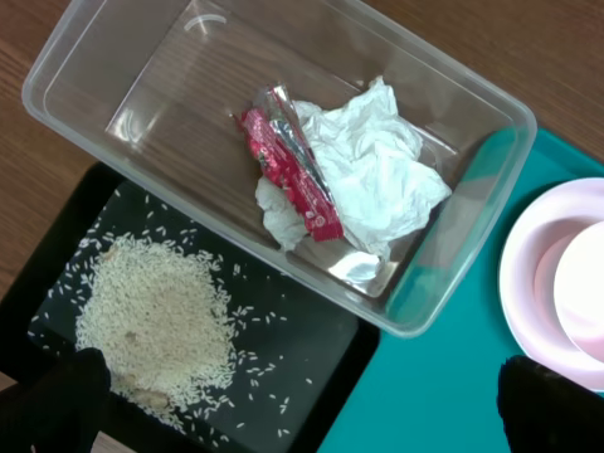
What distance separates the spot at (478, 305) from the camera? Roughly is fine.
0.37 m.

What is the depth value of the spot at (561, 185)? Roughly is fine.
0.36 m.

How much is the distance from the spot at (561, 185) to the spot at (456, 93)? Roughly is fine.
0.14 m.

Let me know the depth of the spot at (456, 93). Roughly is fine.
0.31 m.

